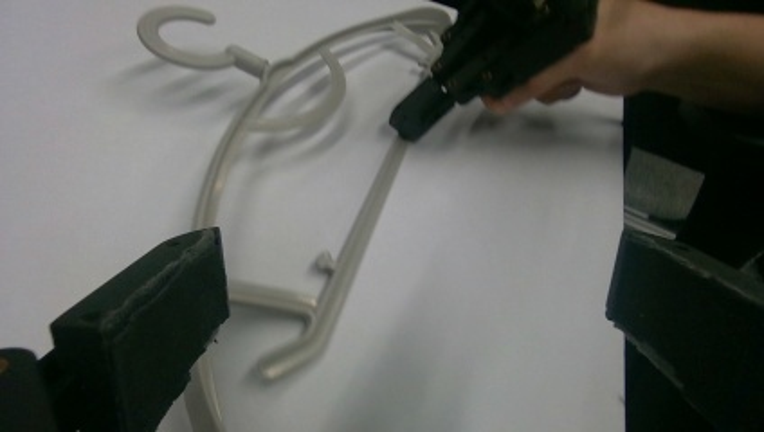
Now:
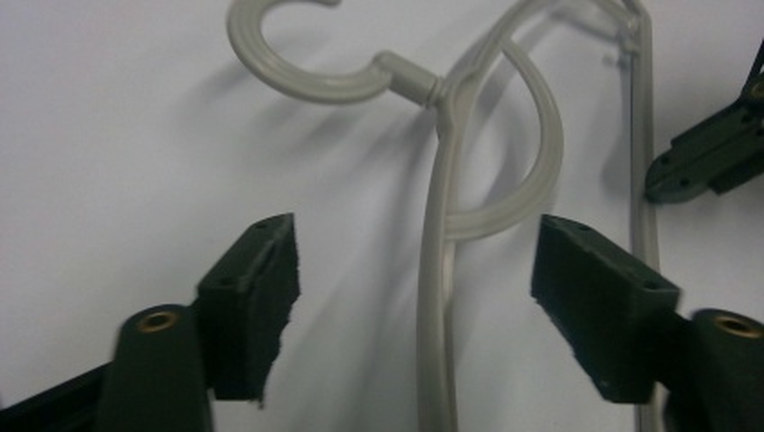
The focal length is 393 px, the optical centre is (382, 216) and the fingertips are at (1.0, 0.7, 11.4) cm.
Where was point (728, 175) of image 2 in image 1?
[431, 111]
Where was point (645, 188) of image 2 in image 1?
[393, 126]
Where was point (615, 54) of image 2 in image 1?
[419, 68]
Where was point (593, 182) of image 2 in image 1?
[373, 129]
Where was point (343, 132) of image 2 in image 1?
[214, 97]
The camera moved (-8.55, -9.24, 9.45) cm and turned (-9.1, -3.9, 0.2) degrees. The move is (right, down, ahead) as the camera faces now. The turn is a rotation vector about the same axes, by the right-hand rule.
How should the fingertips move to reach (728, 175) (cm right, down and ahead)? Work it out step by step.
Same point in image 1: (431, 111)
Lens distortion: small
Without the rotation = (431, 111) rotated by (9.1, 3.9, -0.2) degrees = (462, 39)
Parallax in x = 462 - 728 = -266 px
Pixels from centre = 462 - 382 = 80 px
Depth = (focal length * move right - pixels from centre * move ahead) / parallax = (393 * (-8.55) - 80 * 9.45) / (-266) = (-3360.15 - 756) / (-266) = -4116.15 / (-266) = 15.5 cm
Right of the camera ~ 13.8 cm
Down from the camera ~ -1.6 cm
From the fingertips = (right, down, depth) - fingertips = (13.8, -1.6, 15.5) - (1.0, 0.7, 11.4) = (12.8, -2.3, 4.1) cm
Between the fingers? no
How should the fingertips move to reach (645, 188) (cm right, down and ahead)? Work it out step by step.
Same point in image 1: (393, 126)
Lens distortion: small
Without the rotation = (393, 126) rotated by (9.1, 3.9, -0.2) degrees = (421, 57)
Parallax in x = 421 - 645 = -224 px
Pixels from centre = 421 - 382 = 39 px
Depth = (focal length * move right - pixels from centre * move ahead) / parallax = (393 * (-8.55) - 39 * 9.45) / (-224) = (-3360.15 - 368.55) / (-224) = -3728.7 / (-224) = 16.6 cm
Right of the camera = (x - centre x) * depth / focal length = (645 - 382) * 16.6 / 393 = 11.1 cm
Down from the camera = (y - centre y) * depth / focal length = (188 - 216) * 16.6 / 393 = -1.2 cm
From the fingertips = (right, down, depth) - fingertips = (11.1, -1.2, 16.6) - (1.0, 0.7, 11.4) = (10.1, -1.9, 5.2) cm
Between the fingers? no
